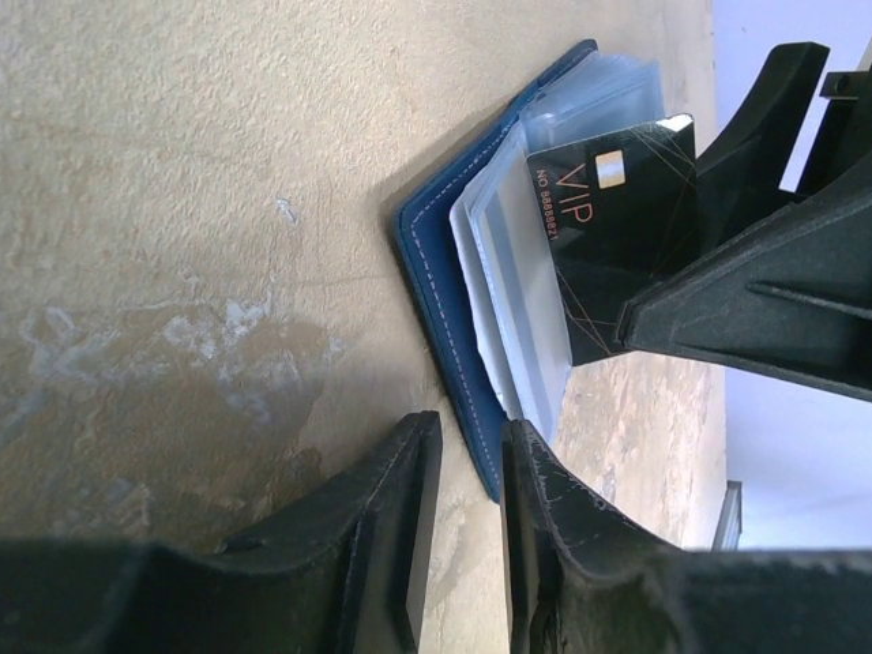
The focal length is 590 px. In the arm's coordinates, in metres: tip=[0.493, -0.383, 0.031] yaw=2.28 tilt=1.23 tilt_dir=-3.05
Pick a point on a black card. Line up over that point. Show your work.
Black card: pixel (615, 177)
Spot straight below the gripper: (419, 422)
Gap right in the picture ≈ 0.059 m
Gap up in the picture ≈ 0.076 m
Picture right, in the arm's axes = (cos(yaw), sin(yaw)) = (cos(2.28), sin(2.28)) = (-0.651, 0.759)
Picture up, in the arm's axes = (-sin(yaw), cos(yaw)) = (-0.759, -0.651)
Move = gap right × picture right + gap up × picture up = 0.059 × (-0.651, 0.759) + 0.076 × (-0.759, -0.651) = (-0.096, -0.005) m
Target = tip + move = (0.493, -0.383) + (-0.096, -0.005) = (0.397, -0.388) m
Length of the move = √((-0.096)² + (-0.005)²) = 0.096 m
Lined up to begin with (within 0.02 m)? 0.096 ≥ 0.02, so no
